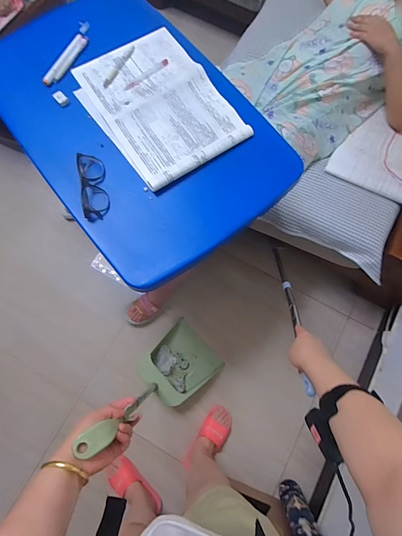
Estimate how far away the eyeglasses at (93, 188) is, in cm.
63.1
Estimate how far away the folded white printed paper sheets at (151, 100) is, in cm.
68.9
